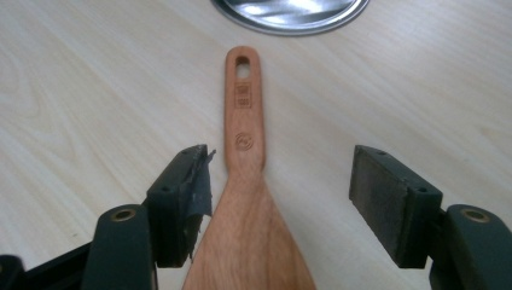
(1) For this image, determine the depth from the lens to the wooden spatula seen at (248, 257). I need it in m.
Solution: 0.132
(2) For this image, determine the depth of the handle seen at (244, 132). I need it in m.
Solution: 0.159
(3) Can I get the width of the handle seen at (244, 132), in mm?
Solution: 23
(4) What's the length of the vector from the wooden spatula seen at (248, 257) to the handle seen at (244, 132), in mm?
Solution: 70
